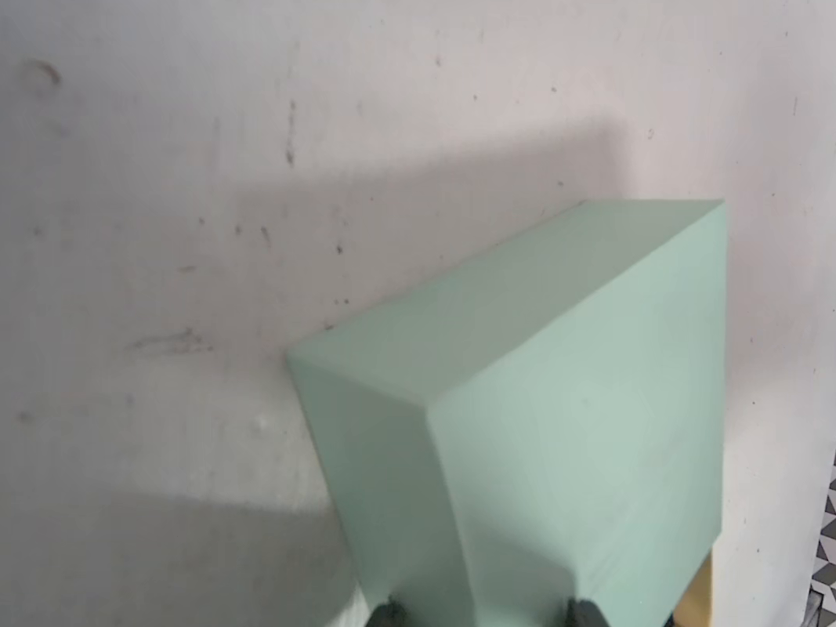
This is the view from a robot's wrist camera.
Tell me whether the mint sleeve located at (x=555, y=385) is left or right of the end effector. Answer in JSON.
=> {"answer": "right"}
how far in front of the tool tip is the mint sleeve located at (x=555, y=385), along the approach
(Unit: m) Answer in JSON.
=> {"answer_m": 0.007}
